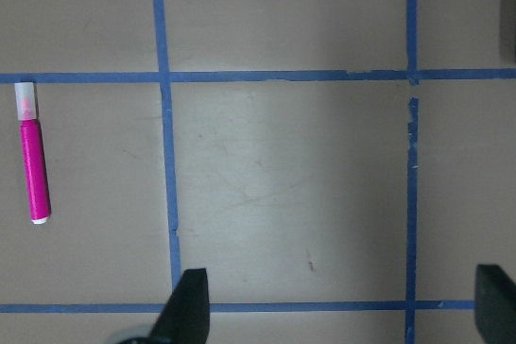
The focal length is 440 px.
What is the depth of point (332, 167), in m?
0.436
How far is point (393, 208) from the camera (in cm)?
44.3
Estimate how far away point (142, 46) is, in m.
0.418
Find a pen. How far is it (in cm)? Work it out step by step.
Position in the image: (24, 89)
Edges: (24, 82), (41, 223)
Apparent span = √((41 − 24)² + (223 − 82)²) = 142 px
True span ≈ 13.8 cm
Depth = focal length × true span / apparent span = 440 × 13.8 / 142 = 42.8 cm
